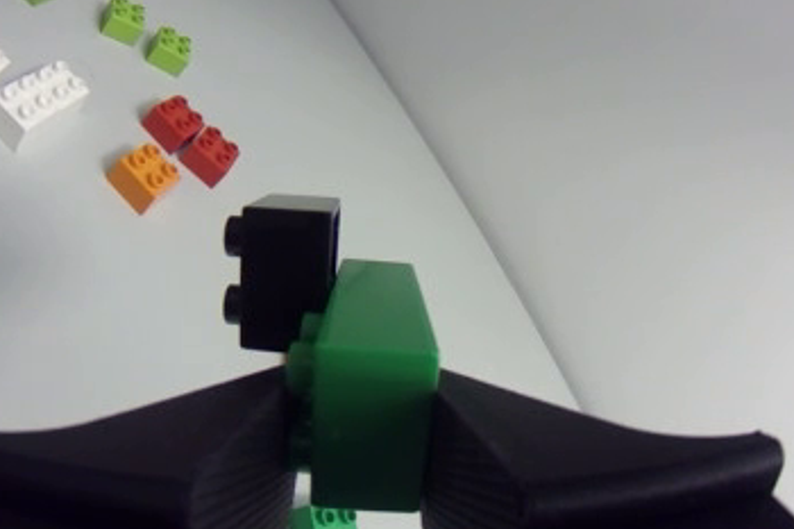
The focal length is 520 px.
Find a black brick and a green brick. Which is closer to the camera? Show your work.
Black brick: at (286, 269), depth ≈ 10.6 cm
Green brick: at (366, 389), depth ≈ 7.7 cm
Depths: 7.7 < 10.6
Answer: green brick
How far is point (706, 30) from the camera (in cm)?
56.1
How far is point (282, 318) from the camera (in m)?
0.109
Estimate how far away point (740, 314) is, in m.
0.565
